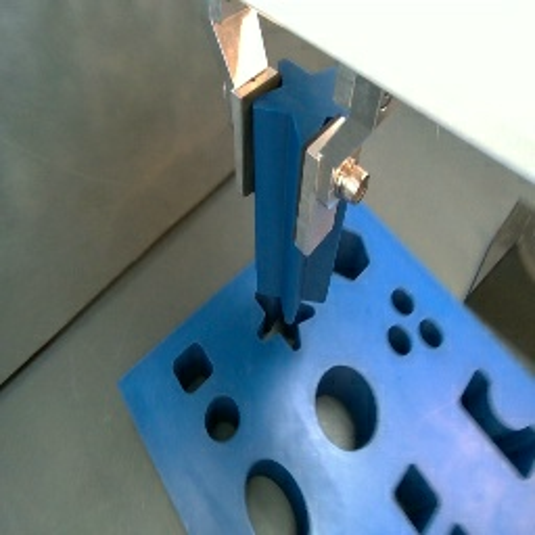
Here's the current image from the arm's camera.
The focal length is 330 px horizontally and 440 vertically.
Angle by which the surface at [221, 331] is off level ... 0 degrees
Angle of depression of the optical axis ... 55 degrees
